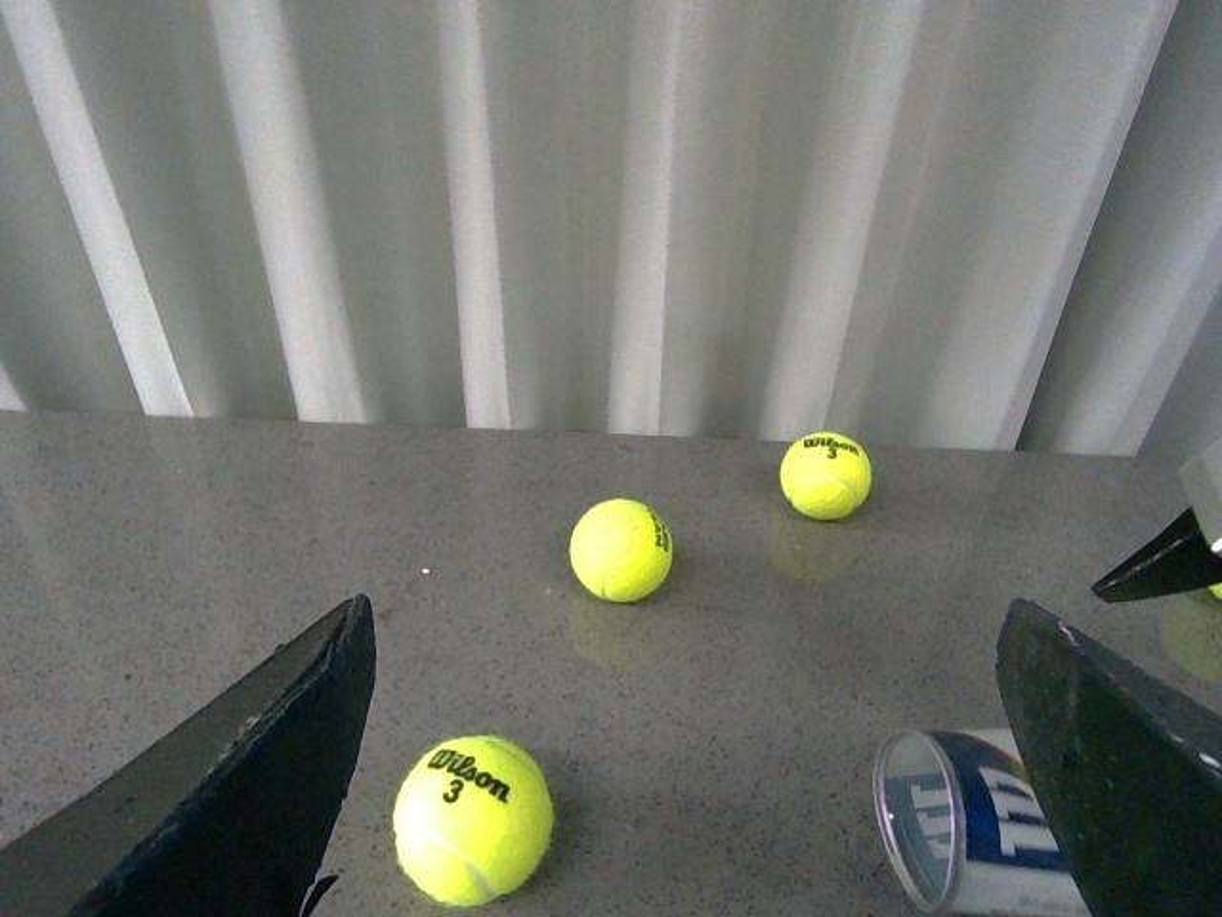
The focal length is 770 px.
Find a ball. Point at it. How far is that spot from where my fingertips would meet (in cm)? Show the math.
Where the fingertips would meet: at (676, 630), depth ≈ 10.2 cm
Ball: at (472, 807), depth ≈ 30.5 cm
Forward = object depth - fingertip depth = 30.5 - 10.2 = 20.3 cm
Right of the fingertips ≈ -6.4 cm
Down from the fingertips ≈ 11.4 cm
Straight-line distance = sqrt(forward^2 + right^2 + down^2) = sqrt(20.3^2 + (-6.4)^2 + 11.4^2) = 24.1 cm
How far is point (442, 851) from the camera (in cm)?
29.9
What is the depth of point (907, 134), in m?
0.570
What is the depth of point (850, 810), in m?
0.383
